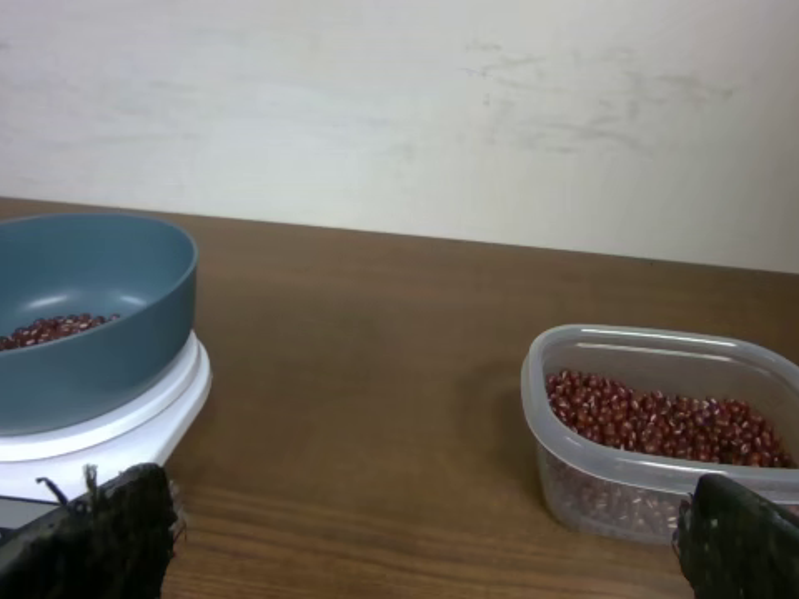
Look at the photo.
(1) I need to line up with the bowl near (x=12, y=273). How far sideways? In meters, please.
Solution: left: 0.277
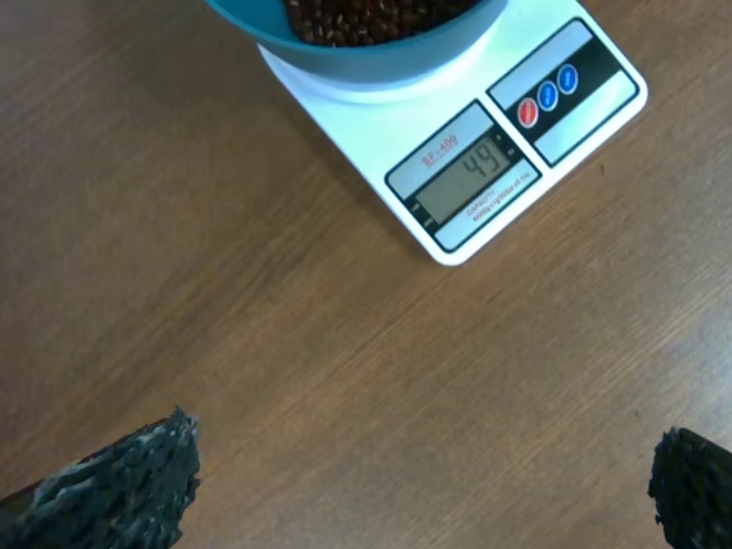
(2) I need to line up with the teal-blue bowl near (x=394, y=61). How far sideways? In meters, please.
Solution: left: 0.016
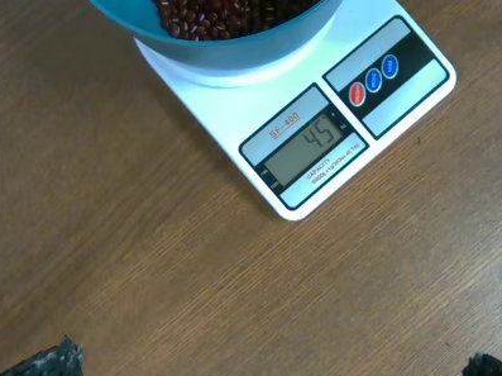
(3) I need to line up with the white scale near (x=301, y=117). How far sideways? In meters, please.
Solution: right: 0.015
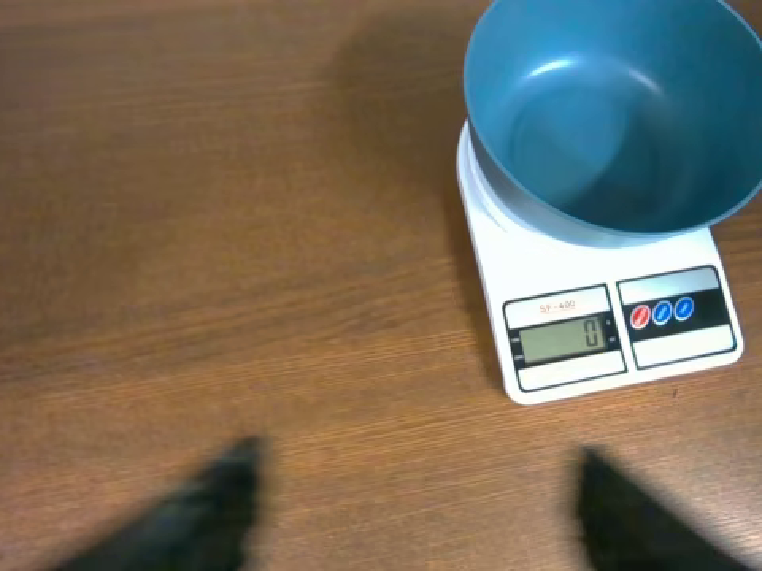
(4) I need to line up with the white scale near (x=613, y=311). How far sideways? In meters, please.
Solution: right: 0.115
